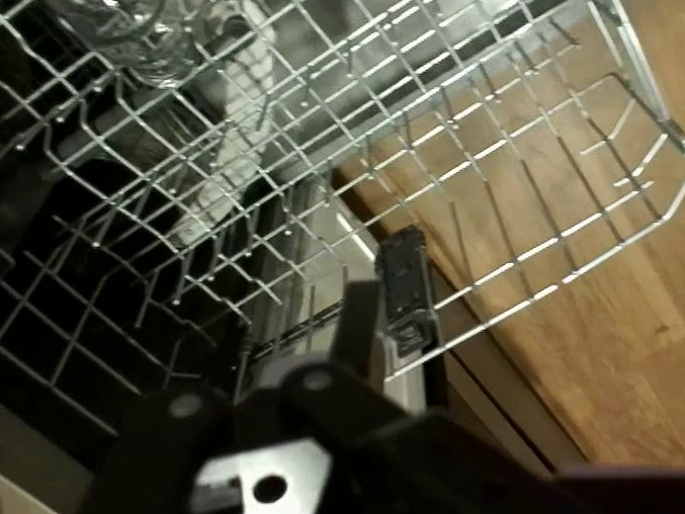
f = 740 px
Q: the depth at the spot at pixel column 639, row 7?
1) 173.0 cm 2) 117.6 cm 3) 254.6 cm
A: 2
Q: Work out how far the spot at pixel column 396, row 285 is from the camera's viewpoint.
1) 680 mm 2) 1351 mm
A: 1
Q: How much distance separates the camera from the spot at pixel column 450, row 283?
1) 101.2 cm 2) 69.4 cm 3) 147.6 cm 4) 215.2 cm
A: 3
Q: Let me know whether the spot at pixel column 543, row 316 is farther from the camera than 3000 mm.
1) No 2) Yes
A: 1
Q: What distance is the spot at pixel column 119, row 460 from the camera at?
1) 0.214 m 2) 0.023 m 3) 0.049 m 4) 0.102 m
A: 4
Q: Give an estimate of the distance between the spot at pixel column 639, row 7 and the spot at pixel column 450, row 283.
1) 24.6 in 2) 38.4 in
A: 1
